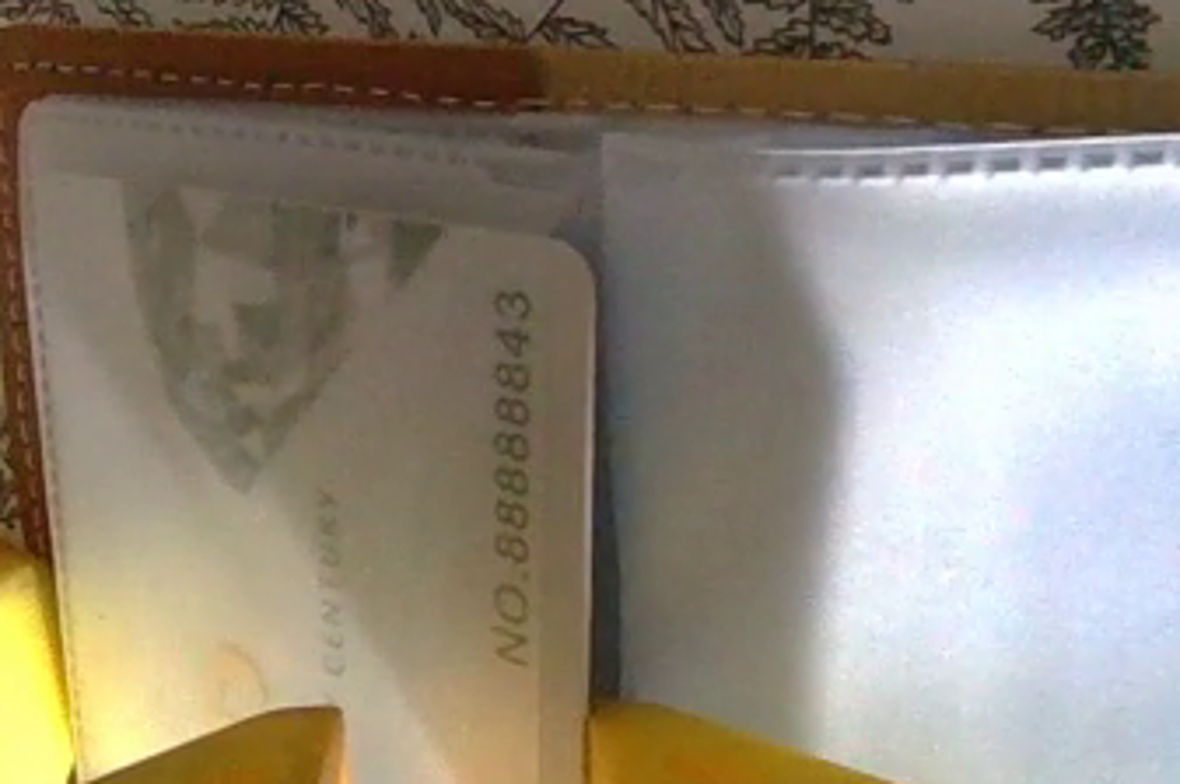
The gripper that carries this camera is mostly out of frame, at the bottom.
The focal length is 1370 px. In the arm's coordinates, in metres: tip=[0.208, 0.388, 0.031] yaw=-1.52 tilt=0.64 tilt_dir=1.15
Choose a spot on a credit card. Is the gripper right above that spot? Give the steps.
Credit card: pixel (404, 470)
Where the gripper would land: (484, 755)
Gap right in the picture ~ -0.006 m
Gap up in the picture ~ 0.019 m
Picture right, in the arm's axes = (cos(yaw), sin(yaw)) = (cos(-1.52), sin(-1.52)) = (0.051, -0.999)
Picture up, in the arm's axes = (-sin(yaw), cos(yaw)) = (0.999, 0.051)
Move = gap right * picture right + gap up * picture up = -0.006 * (0.051, -0.999) + 0.019 * (0.999, 0.051) = (0.019, 0.007) m
Target = tip + move = (0.208, 0.388) + (0.019, 0.007) = (0.227, 0.395) m
Length of the move = sqrt(0.019**2 + 0.007**2) = 0.02025 m
Lined up (within 0.02 m)? 0.02025 >= 0.02, so no
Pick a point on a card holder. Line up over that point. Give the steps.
Card holder: pixel (264, 68)
Where the gripper would land: (484, 755)
Gap right in the picture ~ -0.027 m
Gap up in the picture ~ 0.047 m
Picture right, in the arm's axes = (cos(yaw), sin(yaw)) = (cos(-1.52), sin(-1.52)) = (0.051, -0.999)
Picture up, in the arm's axes = (-sin(yaw), cos(yaw)) = (0.999, 0.051)
Move = gap right * picture right + gap up * picture up = -0.027 * (0.051, -0.999) + 0.047 * (0.999, 0.051) = (0.046, 0.029) m
Target = tip + move = (0.208, 0.388) + (0.046, 0.029) = (0.254, 0.417) m
Length of the move = sqrt(0.046**2 + 0.029**2) = 0.054 m
Lined up before the move (within 0.02 m)? 0.054 >= 0.02, so no
